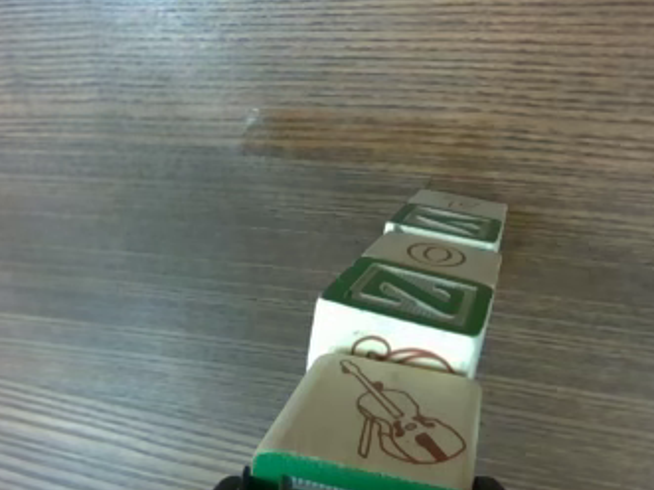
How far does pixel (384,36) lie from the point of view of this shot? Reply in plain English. In camera coordinates, pixel (384,36) has a depth of 21.9 centimetres.
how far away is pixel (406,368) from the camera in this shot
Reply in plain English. The range from the camera to pixel (406,368) is 11.0 centimetres.
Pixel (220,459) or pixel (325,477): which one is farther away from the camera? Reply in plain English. Of the two, pixel (220,459) and pixel (325,477), the farther is pixel (220,459).
